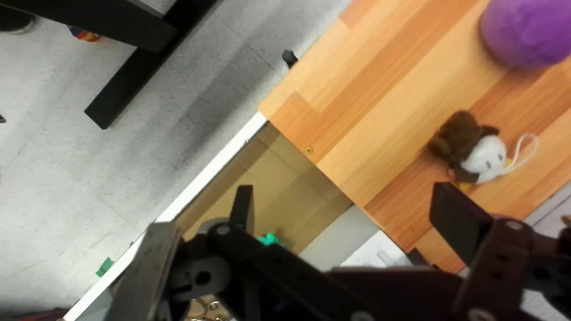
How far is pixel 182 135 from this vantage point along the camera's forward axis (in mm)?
907

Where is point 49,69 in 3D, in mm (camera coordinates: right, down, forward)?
(-645, -250, 893)

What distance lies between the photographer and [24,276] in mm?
1009

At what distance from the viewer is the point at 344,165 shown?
1.042 feet

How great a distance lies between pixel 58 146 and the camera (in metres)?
0.928

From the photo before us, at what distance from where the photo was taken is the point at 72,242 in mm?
978

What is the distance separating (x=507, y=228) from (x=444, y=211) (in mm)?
36

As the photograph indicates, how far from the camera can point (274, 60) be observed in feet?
2.818

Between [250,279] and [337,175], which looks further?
[337,175]

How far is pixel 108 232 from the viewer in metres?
0.966

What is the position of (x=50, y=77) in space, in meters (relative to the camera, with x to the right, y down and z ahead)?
(-0.643, -0.230, 0.896)

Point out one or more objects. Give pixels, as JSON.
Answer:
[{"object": "plushy", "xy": [268, 238]}]

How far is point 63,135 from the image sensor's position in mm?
922

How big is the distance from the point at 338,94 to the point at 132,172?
0.800 meters

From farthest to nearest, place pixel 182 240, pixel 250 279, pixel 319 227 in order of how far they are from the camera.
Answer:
pixel 319 227
pixel 182 240
pixel 250 279

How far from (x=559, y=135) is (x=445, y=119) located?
0.343 feet

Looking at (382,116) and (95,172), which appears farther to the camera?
(95,172)

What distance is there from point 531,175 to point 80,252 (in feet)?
3.650
